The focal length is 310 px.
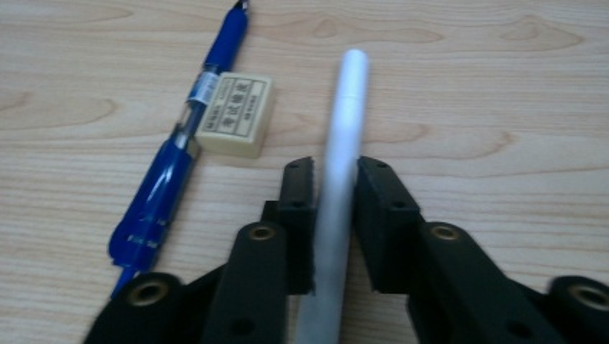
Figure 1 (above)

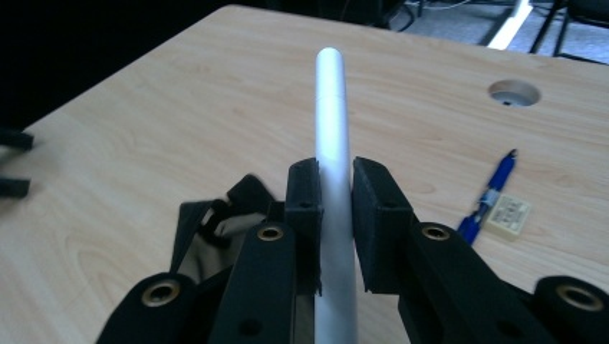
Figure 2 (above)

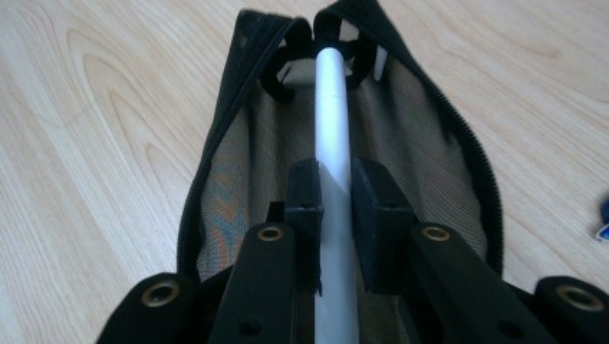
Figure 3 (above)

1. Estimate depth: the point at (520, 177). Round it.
Roughly 16 centimeters.
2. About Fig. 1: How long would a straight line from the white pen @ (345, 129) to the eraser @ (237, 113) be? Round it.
Roughly 4 centimeters.
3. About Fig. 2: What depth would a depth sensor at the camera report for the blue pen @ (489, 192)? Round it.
Roughly 25 centimeters.
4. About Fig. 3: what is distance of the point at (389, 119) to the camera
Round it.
Roughly 18 centimeters.
